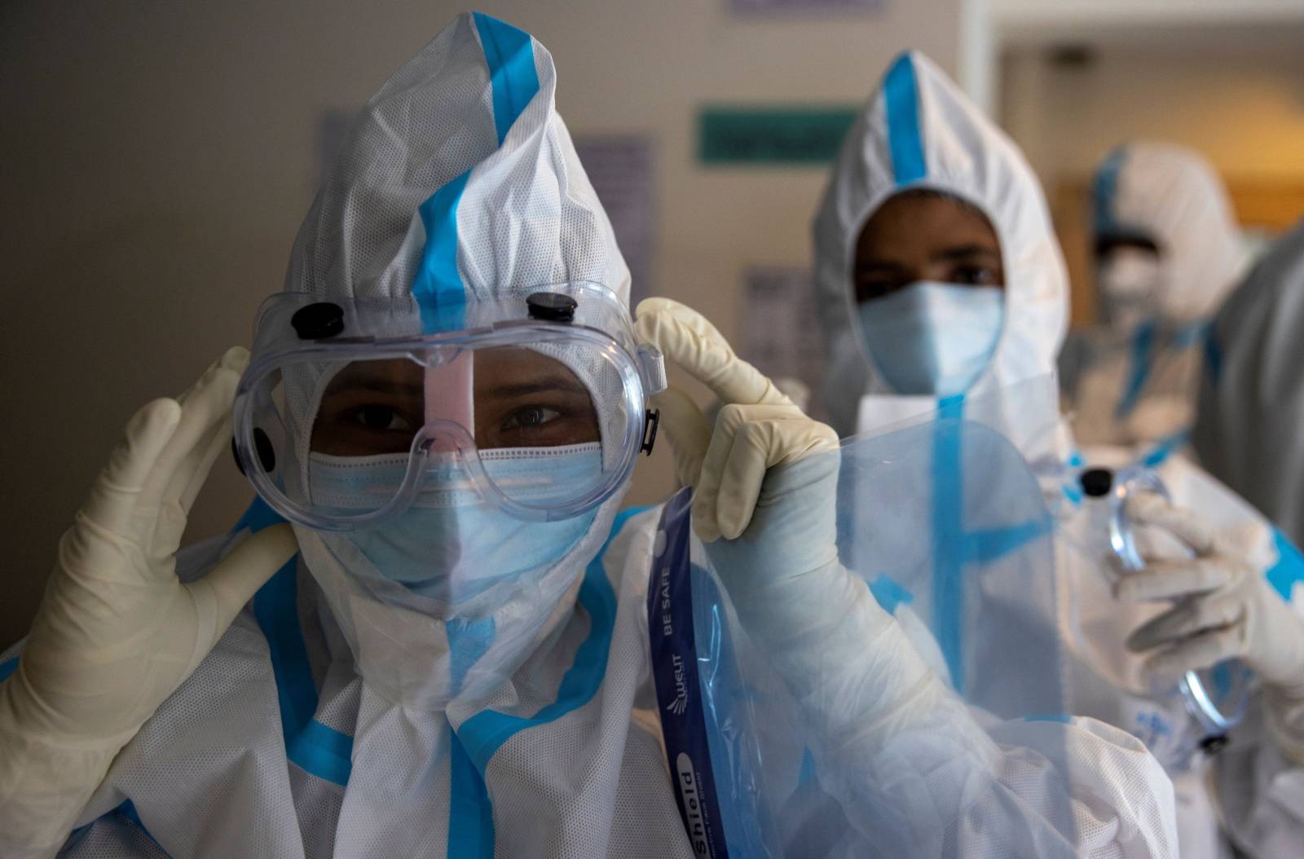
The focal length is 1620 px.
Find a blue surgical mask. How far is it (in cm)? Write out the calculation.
Position in the image: (462, 519)
Edges: (316, 493), (595, 513)
Size in the image = √((595 − 316)² + (513 − 493)²) = 280 px
Actual size ≈ 12.9 cm
Distance = focal length × actual size ÷ size in the image = 1620 × 12.9 ÷ 280 = 74.6 cm
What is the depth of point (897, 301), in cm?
107.6
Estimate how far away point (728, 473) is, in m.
0.747
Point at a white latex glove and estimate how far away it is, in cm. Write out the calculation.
Position in the image: (784, 541)
Edges: (663, 299), (886, 741)
Size in the image = √((886 − 663)² + (741 − 299)²) = 495 px
Actual size ≈ 23.2 cm
Distance = focal length × actual size ÷ size in the image = 1620 × 23.2 ÷ 495 = 75.9 cm
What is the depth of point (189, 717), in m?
0.759
